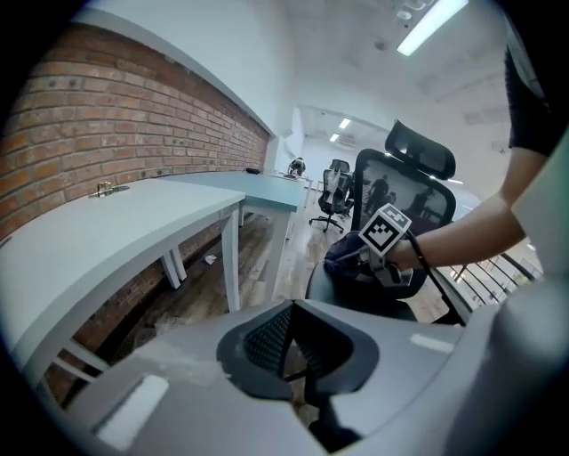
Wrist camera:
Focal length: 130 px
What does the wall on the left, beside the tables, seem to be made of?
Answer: Its lower part seems to be made of reddish-brown brick.
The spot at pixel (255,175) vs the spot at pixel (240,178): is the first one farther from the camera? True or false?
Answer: True
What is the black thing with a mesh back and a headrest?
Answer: It's an office chair.
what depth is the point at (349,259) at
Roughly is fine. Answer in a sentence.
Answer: I'd estimate 0.31 m.
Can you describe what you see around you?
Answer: I'm in a bright indoor room with light-coloured tables along the left wall and black office chairs further in. On the right, a person's arm reaches forward, with a cube bearing black-and-white square patterns near the hand. My view is wide and curved, with a gripper at the bottom.
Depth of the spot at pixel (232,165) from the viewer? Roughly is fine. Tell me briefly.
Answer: Roughly 1.32 m.
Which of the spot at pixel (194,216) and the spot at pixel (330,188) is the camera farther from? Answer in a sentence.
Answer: The spot at pixel (330,188) is the more distant one.
